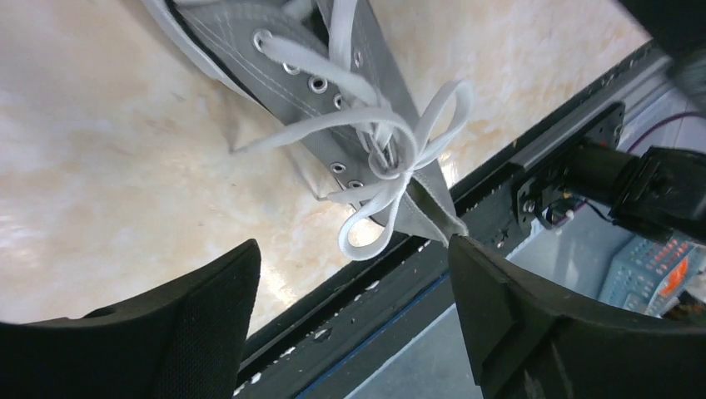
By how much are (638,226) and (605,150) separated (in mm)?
94

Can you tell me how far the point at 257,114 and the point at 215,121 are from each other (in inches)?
0.94

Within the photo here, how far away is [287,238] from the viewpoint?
25.8 centimetres

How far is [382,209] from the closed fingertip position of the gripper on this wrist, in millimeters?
75

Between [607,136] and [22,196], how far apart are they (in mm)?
549

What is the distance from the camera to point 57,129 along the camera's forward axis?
0.527 ft

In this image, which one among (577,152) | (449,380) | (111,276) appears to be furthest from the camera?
(449,380)

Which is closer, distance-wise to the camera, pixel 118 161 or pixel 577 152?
pixel 118 161

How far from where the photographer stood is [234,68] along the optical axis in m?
0.155

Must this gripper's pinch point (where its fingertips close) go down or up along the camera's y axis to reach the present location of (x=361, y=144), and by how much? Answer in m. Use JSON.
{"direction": "up", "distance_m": 0.049}

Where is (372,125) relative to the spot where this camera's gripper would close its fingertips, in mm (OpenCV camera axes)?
(7, -56, 27)

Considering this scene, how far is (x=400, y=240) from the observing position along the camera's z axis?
341 millimetres

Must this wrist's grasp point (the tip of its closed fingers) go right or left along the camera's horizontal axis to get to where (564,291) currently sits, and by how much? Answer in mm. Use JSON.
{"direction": "right", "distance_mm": 55}

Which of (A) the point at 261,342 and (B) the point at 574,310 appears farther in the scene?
(A) the point at 261,342

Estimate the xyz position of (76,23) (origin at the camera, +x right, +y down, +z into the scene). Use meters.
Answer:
(-0.119, -0.074, 0.149)

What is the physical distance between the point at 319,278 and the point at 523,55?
10.26 inches

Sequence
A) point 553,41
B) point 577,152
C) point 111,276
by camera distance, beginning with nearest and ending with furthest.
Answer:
1. point 111,276
2. point 553,41
3. point 577,152

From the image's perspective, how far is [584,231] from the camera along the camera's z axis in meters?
0.565

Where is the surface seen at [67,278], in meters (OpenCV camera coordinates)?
(-0.155, 0.042, 0.189)

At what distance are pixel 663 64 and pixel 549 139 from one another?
0.228 metres

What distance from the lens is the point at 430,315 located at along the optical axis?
405mm

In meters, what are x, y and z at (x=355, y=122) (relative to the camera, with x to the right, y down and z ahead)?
(-0.002, -0.036, 0.168)

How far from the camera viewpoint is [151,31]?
0.538 ft

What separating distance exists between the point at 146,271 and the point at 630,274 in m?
0.797

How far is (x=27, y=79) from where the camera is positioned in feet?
0.487

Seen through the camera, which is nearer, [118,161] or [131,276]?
[118,161]

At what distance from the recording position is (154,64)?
0.170 m
